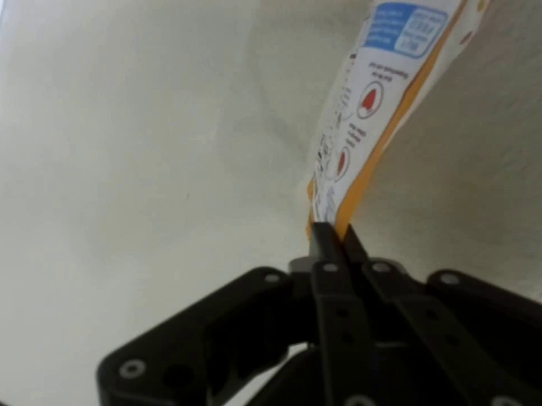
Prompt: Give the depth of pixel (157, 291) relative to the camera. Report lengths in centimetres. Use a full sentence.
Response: From where the picture was taken, pixel (157, 291) is about 38.8cm away.

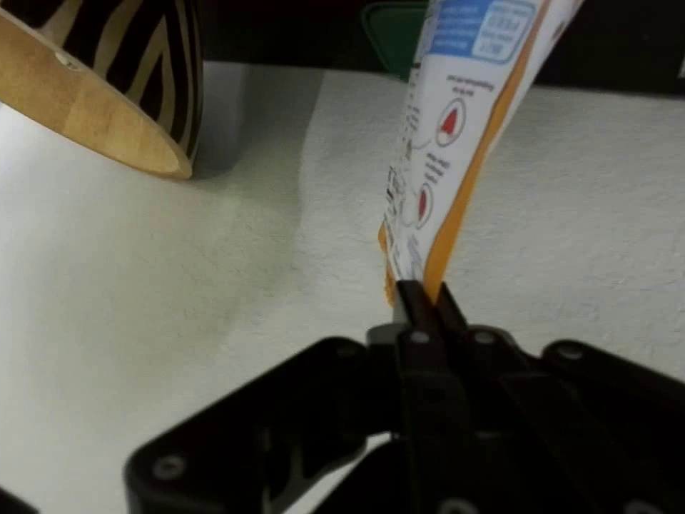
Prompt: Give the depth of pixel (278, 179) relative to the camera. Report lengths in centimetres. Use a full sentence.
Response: From where the picture was taken, pixel (278, 179) is about 47.9cm away.

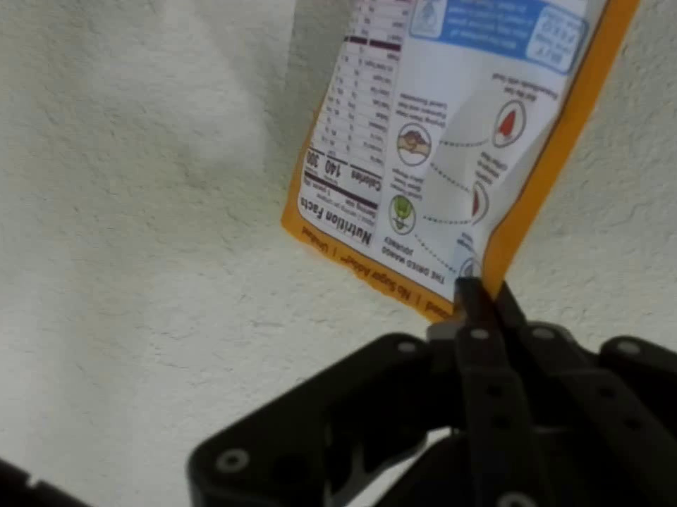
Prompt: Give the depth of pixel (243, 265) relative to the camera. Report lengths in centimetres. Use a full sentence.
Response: From where the picture was taken, pixel (243, 265) is about 27.4cm away.

